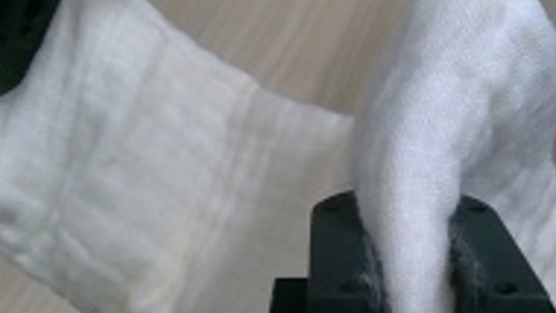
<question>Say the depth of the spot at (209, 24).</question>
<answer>About 375 mm</answer>
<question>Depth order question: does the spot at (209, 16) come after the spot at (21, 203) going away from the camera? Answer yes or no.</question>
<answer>Yes</answer>
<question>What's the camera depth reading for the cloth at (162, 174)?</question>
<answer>About 138 mm</answer>
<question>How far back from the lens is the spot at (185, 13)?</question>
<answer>About 380 mm</answer>
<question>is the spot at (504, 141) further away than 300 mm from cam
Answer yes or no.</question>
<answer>No</answer>
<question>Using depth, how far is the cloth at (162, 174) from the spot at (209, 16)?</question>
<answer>About 257 mm</answer>
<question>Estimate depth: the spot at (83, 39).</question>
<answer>About 153 mm</answer>
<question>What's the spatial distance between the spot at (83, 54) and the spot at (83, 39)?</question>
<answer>About 3 mm</answer>
